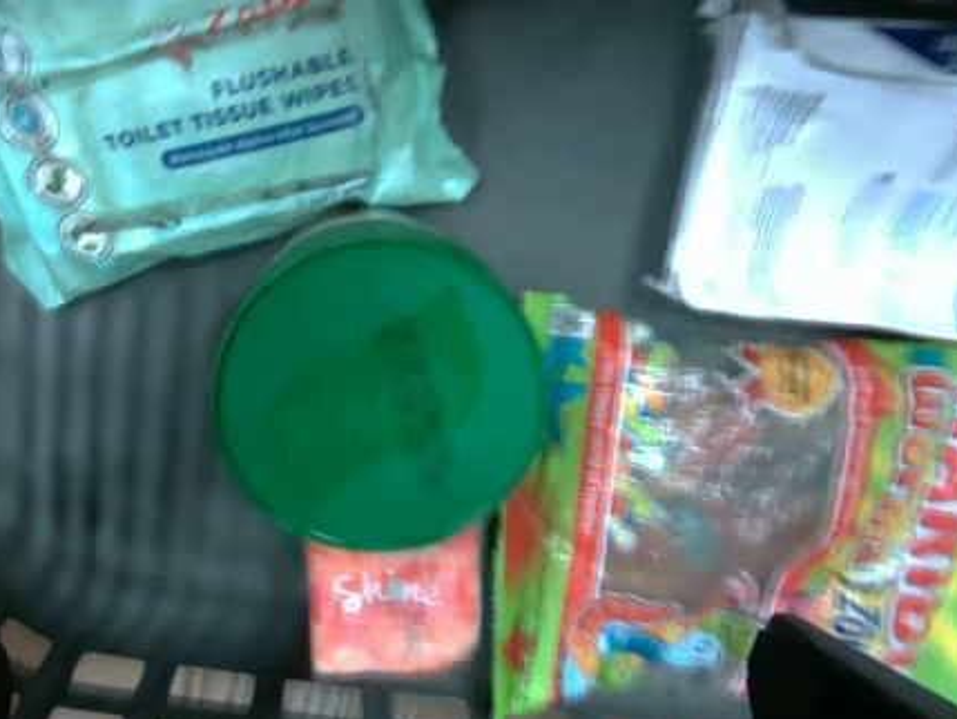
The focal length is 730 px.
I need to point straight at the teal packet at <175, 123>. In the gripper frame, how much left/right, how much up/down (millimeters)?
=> left 51 millimeters, up 56 millimeters
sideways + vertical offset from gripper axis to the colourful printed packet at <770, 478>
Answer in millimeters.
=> right 116 millimeters, down 43 millimeters
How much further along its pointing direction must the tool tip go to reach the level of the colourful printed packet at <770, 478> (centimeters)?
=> 11 centimeters
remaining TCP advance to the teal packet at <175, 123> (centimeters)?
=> 12 centimeters
